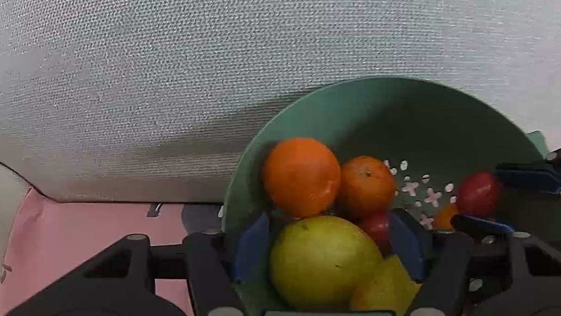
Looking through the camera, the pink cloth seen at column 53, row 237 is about 9.0 inches away.
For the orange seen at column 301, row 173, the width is 1.8 inches.
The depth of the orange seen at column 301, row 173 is 7.5 inches.
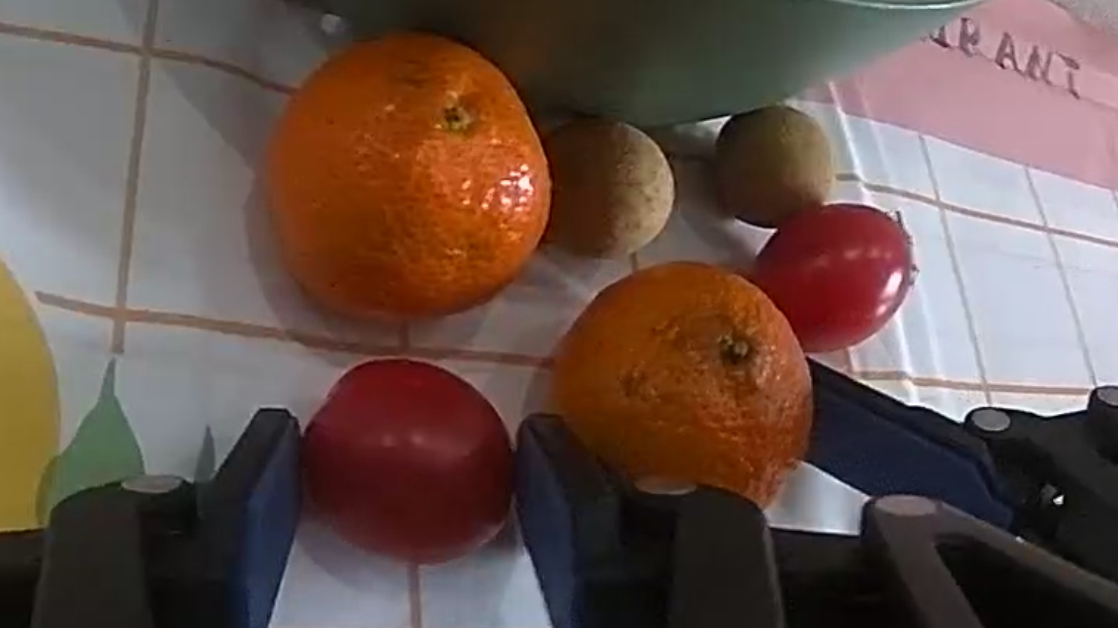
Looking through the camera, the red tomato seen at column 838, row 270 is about 7.9 inches away.
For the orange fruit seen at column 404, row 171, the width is 1.7 inches.
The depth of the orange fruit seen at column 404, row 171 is 6.3 inches.
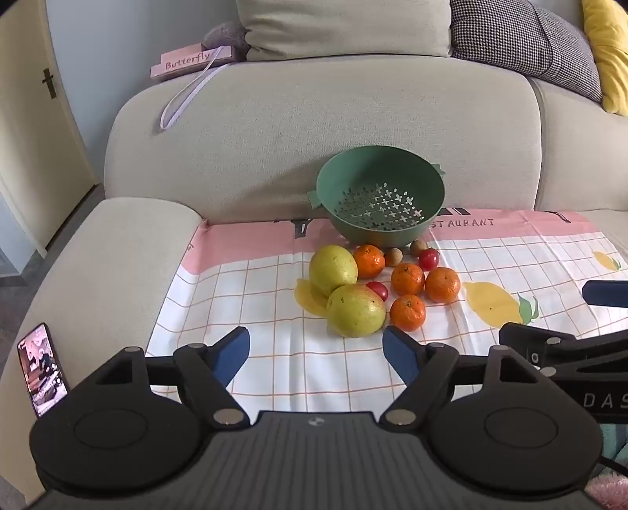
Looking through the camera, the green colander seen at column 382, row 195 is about 20.5 inches away.
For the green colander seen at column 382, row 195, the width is 7.8 inches.
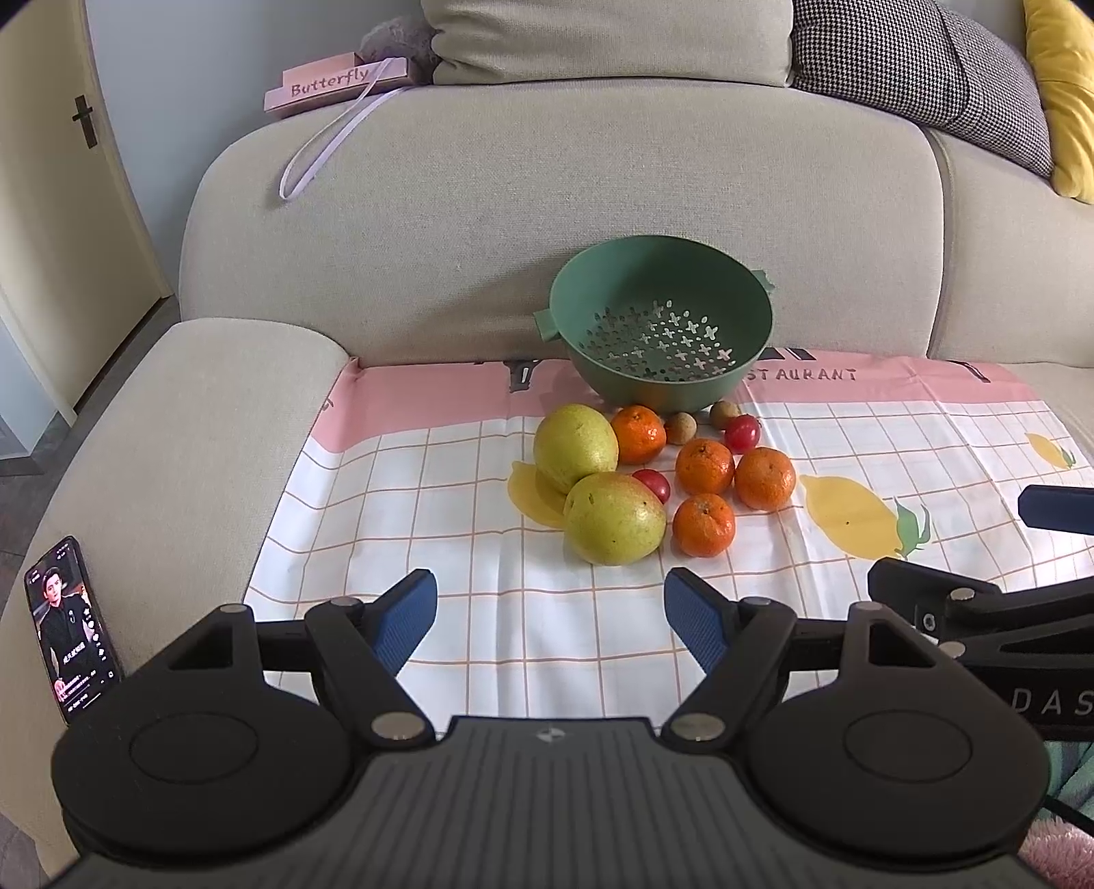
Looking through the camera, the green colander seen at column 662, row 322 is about 20.4 inches away.
